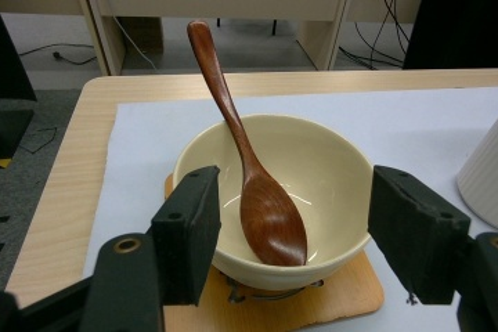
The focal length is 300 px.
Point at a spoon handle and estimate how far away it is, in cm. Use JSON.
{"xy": [198, 31], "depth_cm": 20.8}
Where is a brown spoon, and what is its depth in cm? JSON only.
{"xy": [271, 223], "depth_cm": 19.0}
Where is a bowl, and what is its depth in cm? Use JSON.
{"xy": [321, 169], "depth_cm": 22.3}
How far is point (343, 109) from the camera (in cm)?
36.1
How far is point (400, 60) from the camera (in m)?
2.109
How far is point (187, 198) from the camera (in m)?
0.081
